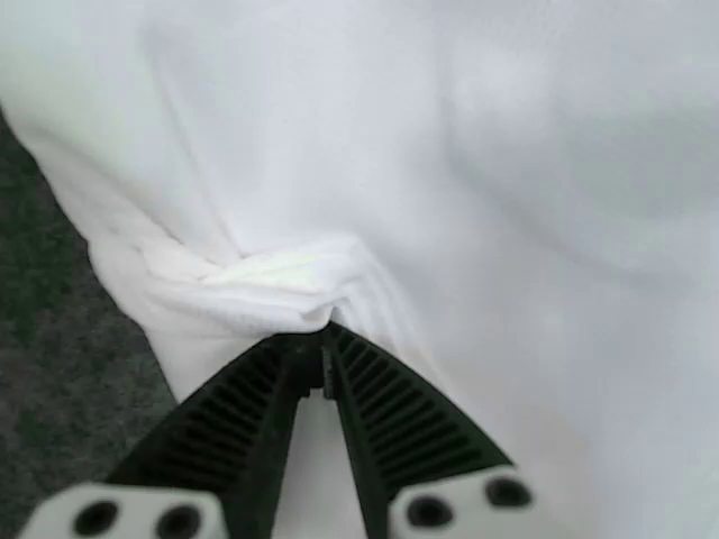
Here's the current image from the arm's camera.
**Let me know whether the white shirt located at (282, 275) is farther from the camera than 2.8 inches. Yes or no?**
Yes

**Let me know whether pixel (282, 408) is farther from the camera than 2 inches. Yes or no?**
Yes

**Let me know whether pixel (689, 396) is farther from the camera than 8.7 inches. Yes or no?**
No

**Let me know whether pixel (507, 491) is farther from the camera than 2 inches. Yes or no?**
Yes

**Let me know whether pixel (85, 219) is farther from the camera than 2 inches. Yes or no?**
Yes

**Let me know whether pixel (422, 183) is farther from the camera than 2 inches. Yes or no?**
Yes

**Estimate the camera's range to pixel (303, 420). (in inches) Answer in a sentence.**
Its depth is about 5.3 inches.

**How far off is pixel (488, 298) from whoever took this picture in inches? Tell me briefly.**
Maybe 4.8 inches.

